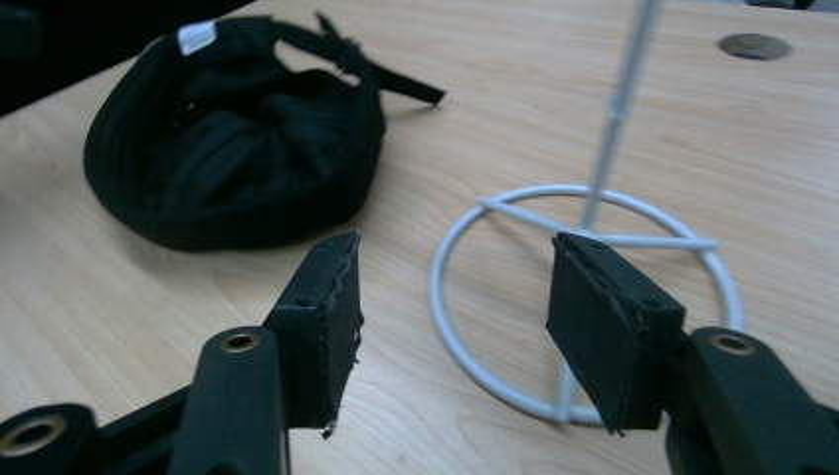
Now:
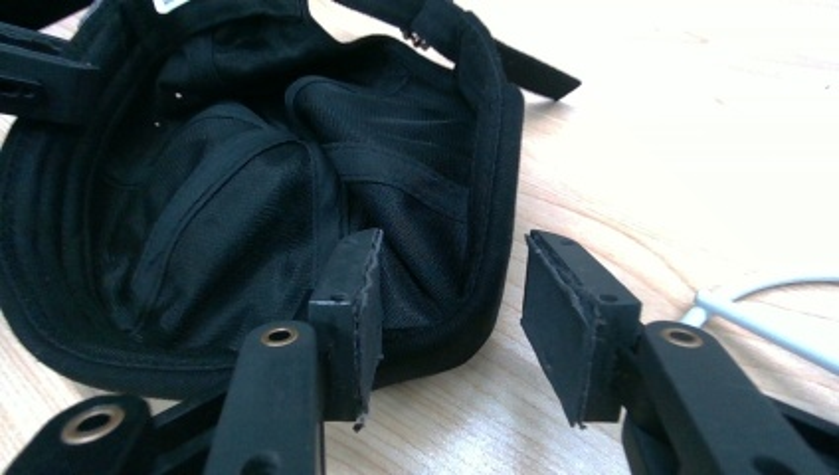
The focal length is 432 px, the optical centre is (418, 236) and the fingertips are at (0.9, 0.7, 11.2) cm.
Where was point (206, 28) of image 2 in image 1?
[213, 63]
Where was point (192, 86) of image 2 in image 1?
[201, 99]
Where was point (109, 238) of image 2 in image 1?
[149, 182]
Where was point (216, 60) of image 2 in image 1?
[217, 83]
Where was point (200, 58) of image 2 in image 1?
[207, 81]
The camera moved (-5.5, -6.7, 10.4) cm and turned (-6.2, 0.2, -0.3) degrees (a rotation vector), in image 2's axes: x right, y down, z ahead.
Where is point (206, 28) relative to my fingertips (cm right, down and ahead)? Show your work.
Match in image 1: (213, 63)
Lens distortion: small, but there's too little parallax to triangulate reliably
Depth by eye ≈ 19.2 cm
Right of the camera ≈ -9.5 cm
Down from the camera ≈ -9.4 cm
Offset = (right, down, depth) - fingertips = (-9.5, -9.4, 19.2) - (0.9, 0.7, 11.2) = (-10.4, -10.1, 8.0) cm
Between the fingers? no
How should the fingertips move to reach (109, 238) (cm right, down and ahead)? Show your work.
Match in image 1: (149, 182)
Lens distortion: small
Corrected for the turn = (149, 182) rotated by (6.2, -0.2, 0.3) degrees = (142, 132)
Disparity in y = 132 - 238 = -106 px
Pixels from centre = 132 - 236 = -104 px
Depth = (focal length × move down - pixels from centre × move ahead) / disparity = (432 × (-6.7) - (-104) × 10.4) / (-106) = (-2894.4 - (-1081.6)) / (-106) = -1812.8 / (-106) = 17.1 cm
Right of the camera ≈ -12.4 cm
Down from the camera ≈ 0.1 cm
Offset = (right, down, depth) - fingertips = (-12.4, 0.1, 17.1) - (0.9, 0.7, 11.2) = (-13.3, -0.6, 5.9) cm
Between the fingers? no
